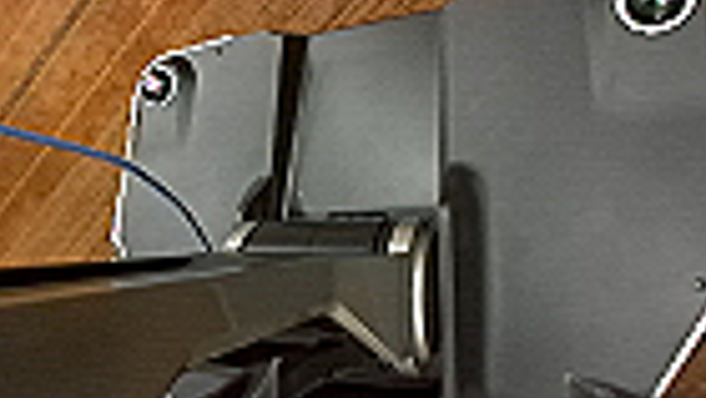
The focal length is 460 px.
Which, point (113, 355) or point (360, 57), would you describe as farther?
point (360, 57)

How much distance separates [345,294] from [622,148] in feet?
0.879

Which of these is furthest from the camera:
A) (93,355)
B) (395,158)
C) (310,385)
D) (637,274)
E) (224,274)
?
(395,158)

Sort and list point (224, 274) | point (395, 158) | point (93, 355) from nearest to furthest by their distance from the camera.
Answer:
1. point (93, 355)
2. point (224, 274)
3. point (395, 158)

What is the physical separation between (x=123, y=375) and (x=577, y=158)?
1.200 feet

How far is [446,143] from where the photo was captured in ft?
1.359

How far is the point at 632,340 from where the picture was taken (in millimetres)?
352

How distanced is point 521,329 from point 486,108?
19.1 cm

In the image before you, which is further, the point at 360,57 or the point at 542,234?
the point at 360,57

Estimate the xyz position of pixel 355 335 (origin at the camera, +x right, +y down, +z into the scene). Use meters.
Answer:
(0.002, 0.084, 0.283)

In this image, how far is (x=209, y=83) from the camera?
21.46 inches

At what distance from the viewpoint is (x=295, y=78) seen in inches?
20.67

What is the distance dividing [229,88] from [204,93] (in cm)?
3.6

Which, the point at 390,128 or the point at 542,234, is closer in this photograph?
the point at 542,234

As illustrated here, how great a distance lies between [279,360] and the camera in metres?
0.253

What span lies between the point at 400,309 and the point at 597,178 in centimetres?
20.1

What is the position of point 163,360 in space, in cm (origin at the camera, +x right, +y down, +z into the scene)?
(-6.0, 5.1, 14.6)

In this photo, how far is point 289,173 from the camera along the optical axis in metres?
0.510

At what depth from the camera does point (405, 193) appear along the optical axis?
0.459 meters

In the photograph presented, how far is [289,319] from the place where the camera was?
0.219 meters

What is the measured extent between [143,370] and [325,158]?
38.3 centimetres

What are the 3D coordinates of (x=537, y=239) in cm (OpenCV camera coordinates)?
(15.2, 3.3, 37.8)

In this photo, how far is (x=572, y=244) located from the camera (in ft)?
1.224
